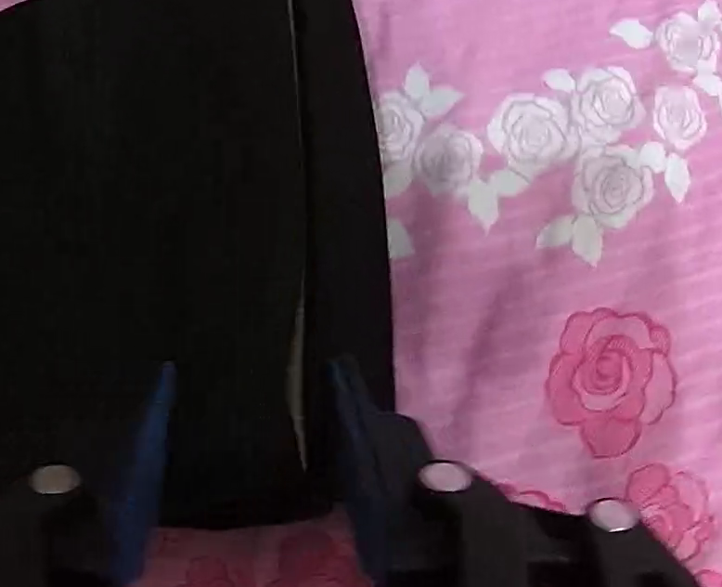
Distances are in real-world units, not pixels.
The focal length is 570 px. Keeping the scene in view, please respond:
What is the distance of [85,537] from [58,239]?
114 mm

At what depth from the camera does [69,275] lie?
0.500 feet

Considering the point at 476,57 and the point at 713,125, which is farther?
the point at 476,57

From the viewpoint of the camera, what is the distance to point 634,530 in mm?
75

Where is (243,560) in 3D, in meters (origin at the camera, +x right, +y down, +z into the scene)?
(-0.030, 0.078, 0.150)

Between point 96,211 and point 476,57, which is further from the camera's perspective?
point 476,57

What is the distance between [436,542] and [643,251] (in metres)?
0.108

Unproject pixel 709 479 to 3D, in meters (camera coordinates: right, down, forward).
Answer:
(0.095, 0.051, 0.127)

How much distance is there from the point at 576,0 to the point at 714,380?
0.129m

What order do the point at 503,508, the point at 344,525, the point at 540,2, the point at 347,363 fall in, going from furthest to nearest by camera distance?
the point at 540,2 > the point at 344,525 > the point at 347,363 > the point at 503,508

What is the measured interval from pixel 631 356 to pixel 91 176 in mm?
162

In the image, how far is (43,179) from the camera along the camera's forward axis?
0.159 meters

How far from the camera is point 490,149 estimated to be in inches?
6.51

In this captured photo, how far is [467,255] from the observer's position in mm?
159

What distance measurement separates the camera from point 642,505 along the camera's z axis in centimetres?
13.0

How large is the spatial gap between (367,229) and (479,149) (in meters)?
0.048

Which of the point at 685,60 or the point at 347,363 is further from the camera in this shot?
the point at 685,60

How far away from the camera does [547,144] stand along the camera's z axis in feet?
0.529

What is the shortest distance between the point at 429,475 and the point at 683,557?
9.7cm

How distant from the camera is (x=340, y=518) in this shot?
14.8cm

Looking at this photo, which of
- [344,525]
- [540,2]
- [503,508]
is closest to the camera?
[503,508]

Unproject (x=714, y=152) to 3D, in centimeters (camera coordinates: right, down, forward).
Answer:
(11.0, -3.8, 14.6)

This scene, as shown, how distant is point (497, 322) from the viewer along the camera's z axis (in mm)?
153
